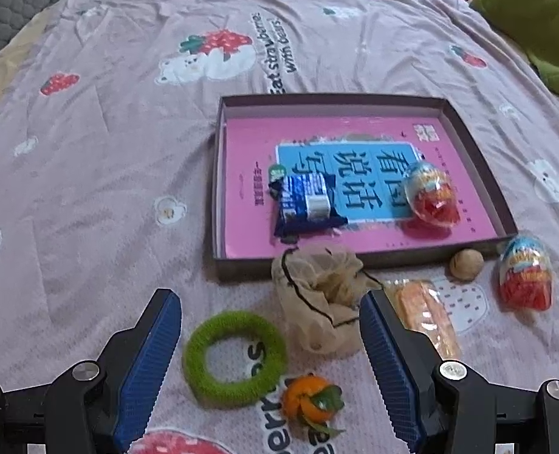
- How much greater is the camera distance to pixel (302,28) than to pixel (116,230) in cm? A rough figure will do. Leave out the unit.
= 25
- Is pixel (367,116) or pixel (236,286) the nearer one?
= pixel (236,286)
- Pixel (527,239): more than 20 centimetres from the lens or not? Reply YES or NO.
= YES
- What's the difference between how far pixel (330,84) is and how far pixel (341,315) is from the camera in cm? A rough figure will do. Leave out the unit.
= 24
- How far are pixel (367,116) and pixel (302,28) from each other in cm? A rough figure will do. Leave out the unit.
= 25
